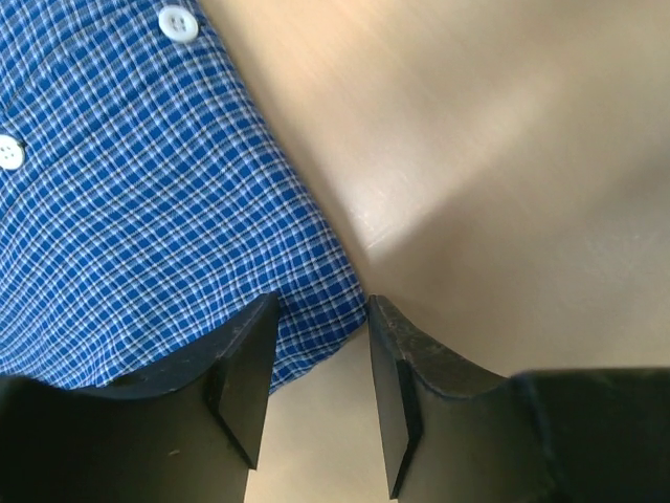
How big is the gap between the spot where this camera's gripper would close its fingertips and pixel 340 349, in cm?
2.6

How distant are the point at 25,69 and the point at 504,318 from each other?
0.190m

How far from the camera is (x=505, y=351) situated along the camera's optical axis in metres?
0.143

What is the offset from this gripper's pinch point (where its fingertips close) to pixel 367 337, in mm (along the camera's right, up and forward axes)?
(18, -15, 10)

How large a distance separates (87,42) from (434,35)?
11.7cm

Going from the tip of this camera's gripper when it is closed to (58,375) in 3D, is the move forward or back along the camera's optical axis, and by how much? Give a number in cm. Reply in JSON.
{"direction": "forward", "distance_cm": 3.5}

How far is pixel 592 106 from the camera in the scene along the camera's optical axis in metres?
0.121

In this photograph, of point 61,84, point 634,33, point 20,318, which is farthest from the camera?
point 20,318

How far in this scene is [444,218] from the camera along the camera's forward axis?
0.463 ft

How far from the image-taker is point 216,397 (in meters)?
0.076

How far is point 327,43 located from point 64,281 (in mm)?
140

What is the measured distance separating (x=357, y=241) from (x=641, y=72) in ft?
0.325

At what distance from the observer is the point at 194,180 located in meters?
0.146

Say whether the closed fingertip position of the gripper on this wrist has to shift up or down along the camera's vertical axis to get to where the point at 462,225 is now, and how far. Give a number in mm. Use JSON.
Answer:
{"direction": "up", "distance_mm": 27}

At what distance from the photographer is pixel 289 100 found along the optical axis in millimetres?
152

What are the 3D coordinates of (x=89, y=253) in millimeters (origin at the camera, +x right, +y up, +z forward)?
(-98, 2, 160)

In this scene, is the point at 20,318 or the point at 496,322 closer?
the point at 496,322

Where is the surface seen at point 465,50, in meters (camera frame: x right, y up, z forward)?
(0.040, 0.066, 0.129)

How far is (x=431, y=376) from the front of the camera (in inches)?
2.94

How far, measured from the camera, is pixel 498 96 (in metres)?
0.128

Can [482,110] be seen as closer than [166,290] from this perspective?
Yes

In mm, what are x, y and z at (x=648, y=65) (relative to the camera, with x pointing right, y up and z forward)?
(87, 54, 114)

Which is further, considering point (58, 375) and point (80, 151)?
point (58, 375)

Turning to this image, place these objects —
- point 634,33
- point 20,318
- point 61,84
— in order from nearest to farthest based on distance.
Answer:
point 634,33 → point 61,84 → point 20,318

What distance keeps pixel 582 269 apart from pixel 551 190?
2.7 cm

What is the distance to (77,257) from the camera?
16.1 cm

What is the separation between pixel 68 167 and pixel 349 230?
0.106 m
